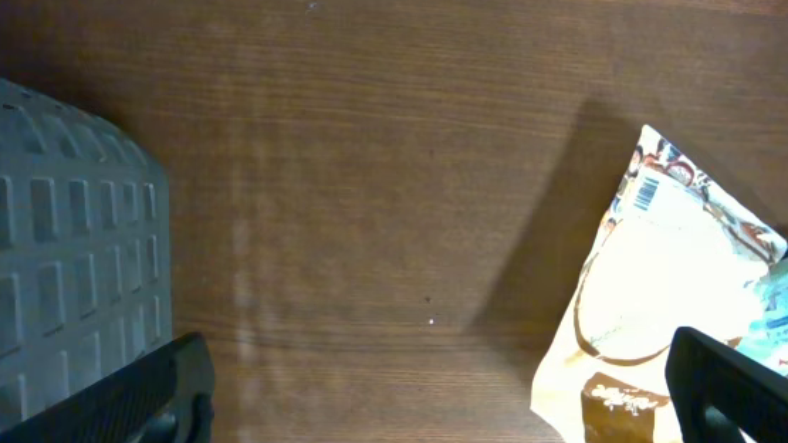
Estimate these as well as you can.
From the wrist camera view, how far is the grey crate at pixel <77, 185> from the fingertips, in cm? 21.1 centimeters
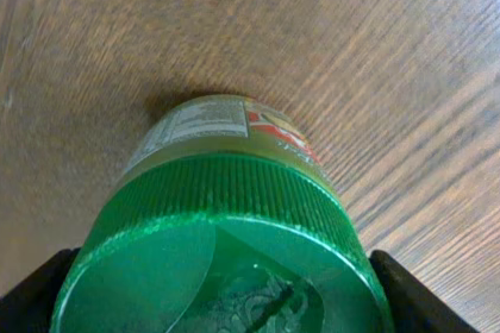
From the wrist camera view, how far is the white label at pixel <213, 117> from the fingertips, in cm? 4.2 centimeters
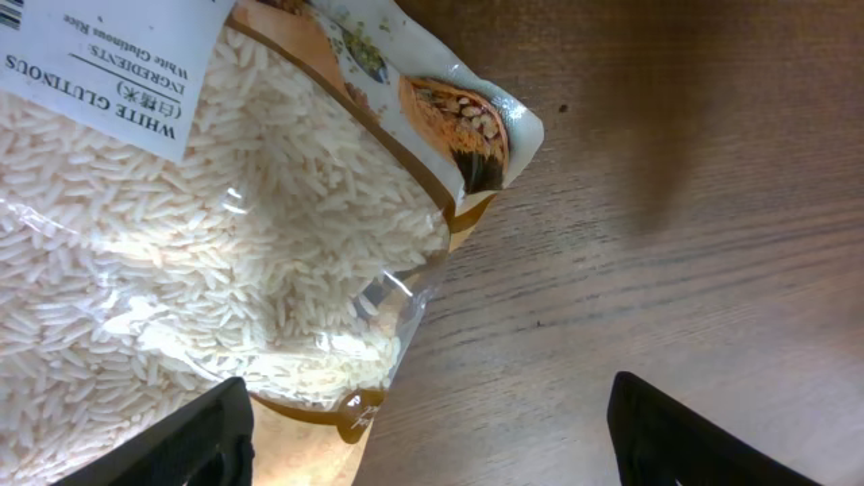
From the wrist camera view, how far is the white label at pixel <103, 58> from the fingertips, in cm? 8.8 centimeters
